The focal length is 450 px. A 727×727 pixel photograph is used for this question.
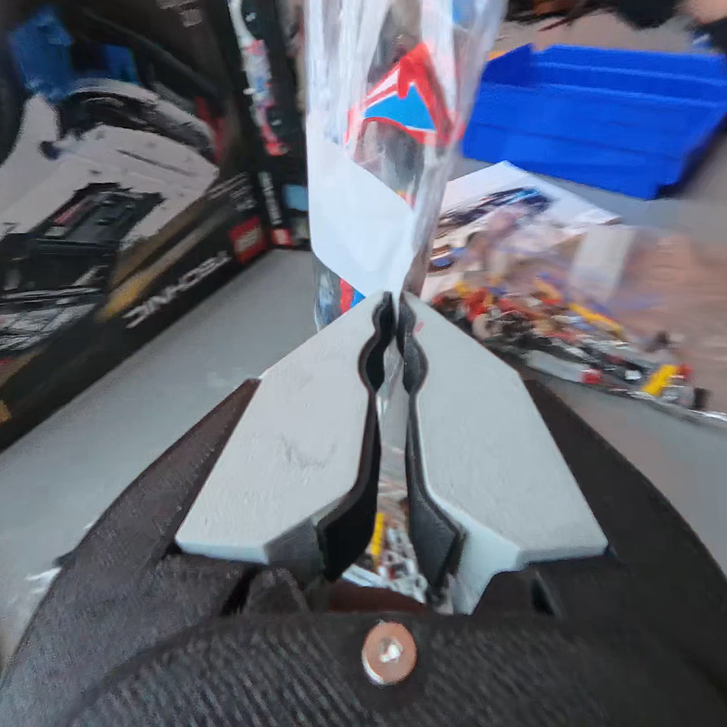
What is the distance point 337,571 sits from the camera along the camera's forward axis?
7.8 cm

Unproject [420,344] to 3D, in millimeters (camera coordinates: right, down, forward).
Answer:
(14, -5, 105)

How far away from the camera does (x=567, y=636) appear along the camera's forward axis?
5.1cm

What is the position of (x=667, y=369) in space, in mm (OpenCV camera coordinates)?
(209, 3, 294)

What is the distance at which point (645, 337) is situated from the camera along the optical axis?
313mm

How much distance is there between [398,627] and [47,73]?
0.38 m

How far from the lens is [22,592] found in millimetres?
285

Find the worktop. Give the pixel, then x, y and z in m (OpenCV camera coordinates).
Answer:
(147, 411), at (-0.164, 0.036, 0.369)

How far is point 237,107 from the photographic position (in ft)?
1.33

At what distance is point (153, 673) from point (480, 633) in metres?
0.04

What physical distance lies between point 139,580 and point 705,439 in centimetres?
34.0

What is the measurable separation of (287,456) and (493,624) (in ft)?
0.14

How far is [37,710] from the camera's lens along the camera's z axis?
5.4 centimetres

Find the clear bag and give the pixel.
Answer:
(398, 43)

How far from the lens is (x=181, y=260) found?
16.75 inches

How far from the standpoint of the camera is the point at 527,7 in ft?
2.92
